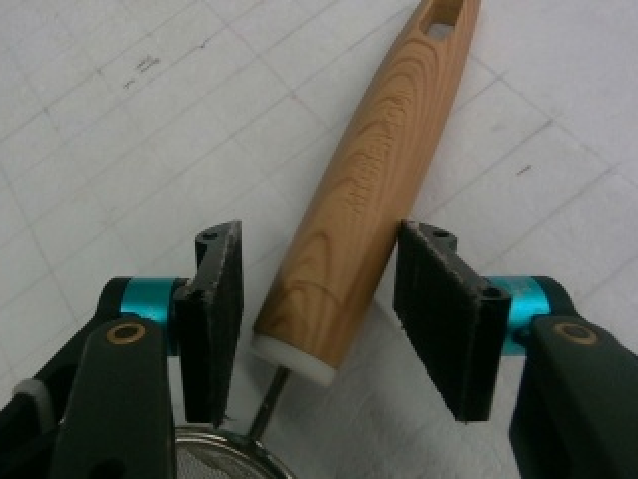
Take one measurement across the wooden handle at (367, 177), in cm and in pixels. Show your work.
Actual size ~ 2.2 cm
Edge pixels: (330, 161), (413, 198)
Size in pixels = sqrt((413 - 330)**2 + (198 - 161)**2) = 91 px
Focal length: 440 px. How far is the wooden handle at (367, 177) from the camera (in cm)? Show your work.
Distance = focal length * actual size / size in pixels = 440 * 2.2 / 91 = 10.6 cm
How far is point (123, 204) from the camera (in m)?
0.140
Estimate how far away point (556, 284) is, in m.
0.071
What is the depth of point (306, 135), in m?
0.134
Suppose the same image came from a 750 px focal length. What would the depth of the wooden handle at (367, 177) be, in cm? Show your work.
Distance = focal length * actual size / size in pixels = 750 * 2.2 / 91 = 18.1 cm
